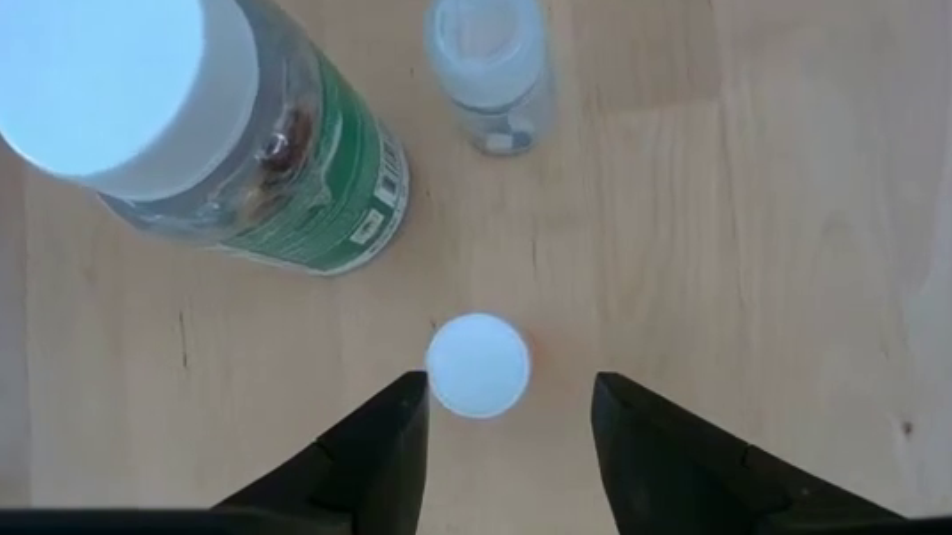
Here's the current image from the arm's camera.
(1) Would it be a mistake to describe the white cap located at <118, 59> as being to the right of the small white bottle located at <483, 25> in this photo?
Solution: yes
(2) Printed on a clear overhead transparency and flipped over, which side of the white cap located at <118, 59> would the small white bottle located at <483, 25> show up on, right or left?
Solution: left
